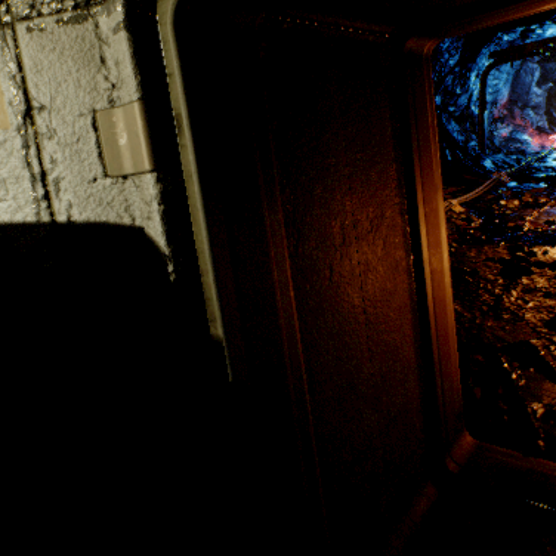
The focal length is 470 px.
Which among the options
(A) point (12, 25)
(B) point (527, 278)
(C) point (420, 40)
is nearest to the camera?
(A) point (12, 25)

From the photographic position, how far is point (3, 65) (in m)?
1.20

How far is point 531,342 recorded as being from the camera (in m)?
4.02

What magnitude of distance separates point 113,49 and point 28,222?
1.82 feet

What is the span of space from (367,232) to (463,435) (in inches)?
62.4

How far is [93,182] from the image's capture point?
129 cm

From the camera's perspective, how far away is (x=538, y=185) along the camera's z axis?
11437 millimetres

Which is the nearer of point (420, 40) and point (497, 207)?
point (420, 40)

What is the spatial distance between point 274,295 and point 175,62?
786mm

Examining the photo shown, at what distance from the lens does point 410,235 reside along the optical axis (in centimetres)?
251

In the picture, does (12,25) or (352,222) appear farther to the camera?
(352,222)

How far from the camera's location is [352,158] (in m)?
2.04

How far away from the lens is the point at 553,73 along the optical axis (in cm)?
1950

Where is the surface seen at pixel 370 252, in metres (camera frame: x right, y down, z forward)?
(0.41, -0.13, 2.19)

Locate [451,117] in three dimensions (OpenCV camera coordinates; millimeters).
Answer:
(5519, -5238, 15253)

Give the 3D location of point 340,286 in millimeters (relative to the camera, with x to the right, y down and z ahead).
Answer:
(252, 20, 2011)

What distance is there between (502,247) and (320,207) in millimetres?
5913

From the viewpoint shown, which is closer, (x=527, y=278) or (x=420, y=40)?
(x=420, y=40)

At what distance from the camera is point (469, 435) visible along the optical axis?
10.1 ft

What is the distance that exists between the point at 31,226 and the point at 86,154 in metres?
0.28

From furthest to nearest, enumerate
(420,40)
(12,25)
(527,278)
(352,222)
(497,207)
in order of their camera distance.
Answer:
(497,207) > (527,278) > (420,40) > (352,222) > (12,25)

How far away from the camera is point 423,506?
8.73 ft

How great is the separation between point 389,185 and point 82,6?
5.22 ft
